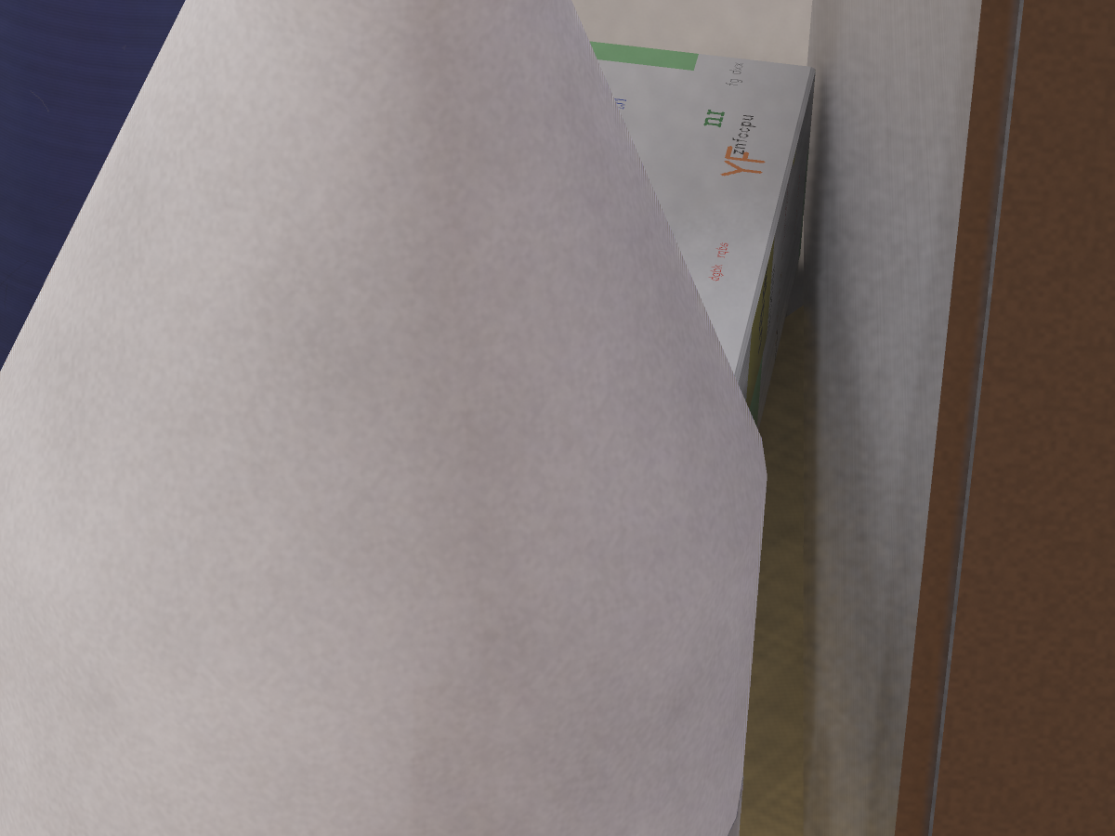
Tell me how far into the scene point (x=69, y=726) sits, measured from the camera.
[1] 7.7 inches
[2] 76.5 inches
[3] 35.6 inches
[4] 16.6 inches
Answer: 4
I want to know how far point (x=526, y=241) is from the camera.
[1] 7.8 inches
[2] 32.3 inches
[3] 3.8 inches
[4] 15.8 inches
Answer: 4
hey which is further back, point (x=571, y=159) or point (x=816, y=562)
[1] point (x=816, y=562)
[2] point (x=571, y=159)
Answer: 1
